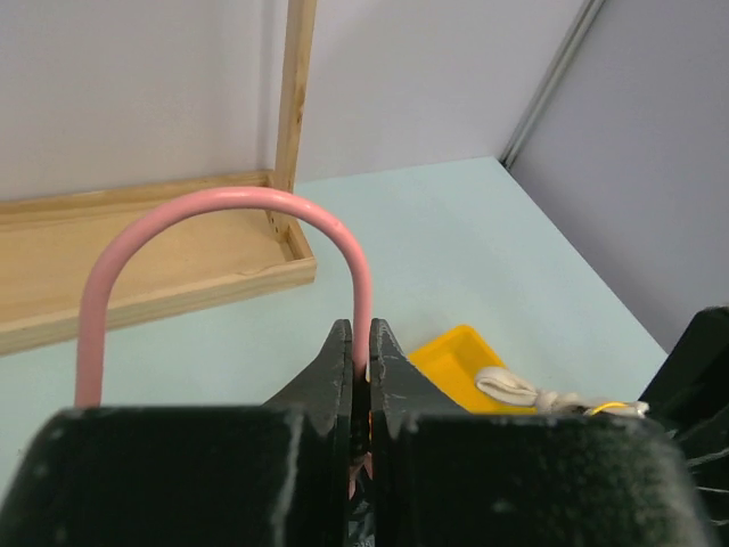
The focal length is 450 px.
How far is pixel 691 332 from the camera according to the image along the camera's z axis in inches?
9.61

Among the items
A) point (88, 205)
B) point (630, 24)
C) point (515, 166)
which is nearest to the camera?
point (88, 205)

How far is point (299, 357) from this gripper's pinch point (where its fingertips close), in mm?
536

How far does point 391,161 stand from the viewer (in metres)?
0.970

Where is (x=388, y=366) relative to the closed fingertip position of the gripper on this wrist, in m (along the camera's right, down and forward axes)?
(0.007, 0.003, -0.048)

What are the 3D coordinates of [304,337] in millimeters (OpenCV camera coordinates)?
(-98, 94, 688)

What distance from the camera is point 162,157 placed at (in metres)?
0.718

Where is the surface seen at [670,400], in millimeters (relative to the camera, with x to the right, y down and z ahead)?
(166, 68, 242)

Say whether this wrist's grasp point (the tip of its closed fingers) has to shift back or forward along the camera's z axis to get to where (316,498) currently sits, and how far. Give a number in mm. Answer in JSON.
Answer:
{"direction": "back", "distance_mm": 96}

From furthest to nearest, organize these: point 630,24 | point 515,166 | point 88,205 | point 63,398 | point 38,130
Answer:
1. point 515,166
2. point 630,24
3. point 88,205
4. point 38,130
5. point 63,398

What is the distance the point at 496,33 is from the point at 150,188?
68.3 centimetres

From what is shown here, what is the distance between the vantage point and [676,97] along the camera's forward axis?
79.1 cm

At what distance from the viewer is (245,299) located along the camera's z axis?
70.3 centimetres

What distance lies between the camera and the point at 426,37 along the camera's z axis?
0.767m

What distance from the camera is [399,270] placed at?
81.3cm

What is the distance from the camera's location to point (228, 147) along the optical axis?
0.759 meters

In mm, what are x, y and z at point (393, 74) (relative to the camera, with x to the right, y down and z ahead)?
(45, -363, 794)

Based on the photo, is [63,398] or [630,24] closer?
[63,398]

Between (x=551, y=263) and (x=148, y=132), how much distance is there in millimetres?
778

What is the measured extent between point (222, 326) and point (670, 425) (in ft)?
1.886

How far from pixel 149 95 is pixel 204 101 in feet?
0.252

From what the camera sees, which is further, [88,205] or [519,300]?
[519,300]

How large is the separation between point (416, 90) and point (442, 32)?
4.36 inches

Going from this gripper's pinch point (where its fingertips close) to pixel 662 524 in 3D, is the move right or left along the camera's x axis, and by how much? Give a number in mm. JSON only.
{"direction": "right", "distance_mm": 22}

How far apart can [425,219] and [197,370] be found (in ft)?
1.724

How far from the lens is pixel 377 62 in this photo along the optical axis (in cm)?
76.1
